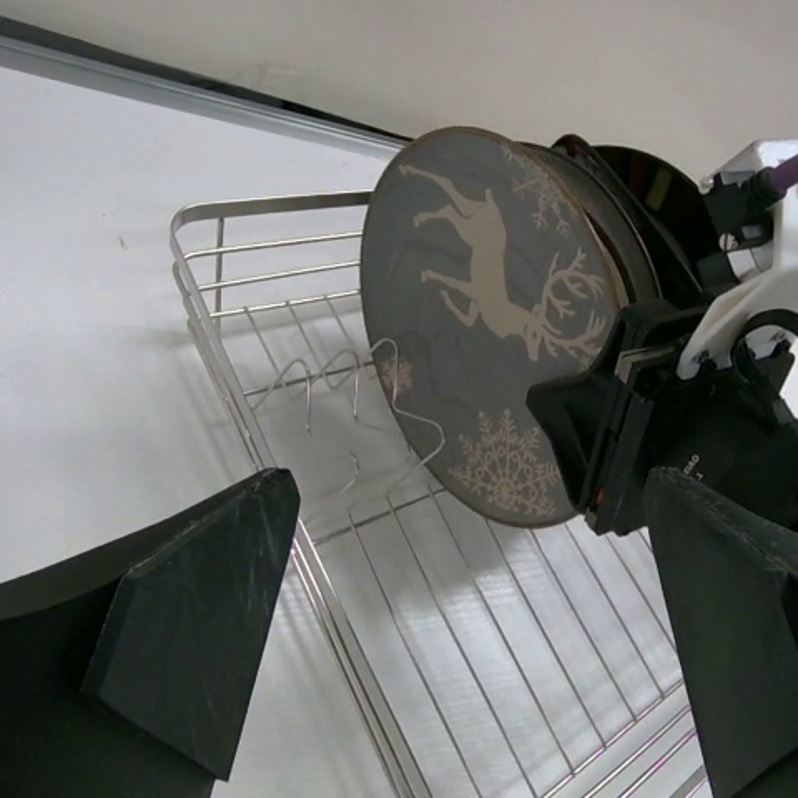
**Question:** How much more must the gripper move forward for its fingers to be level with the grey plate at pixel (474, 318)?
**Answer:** around 7.0 inches

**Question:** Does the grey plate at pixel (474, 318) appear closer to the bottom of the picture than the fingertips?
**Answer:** no

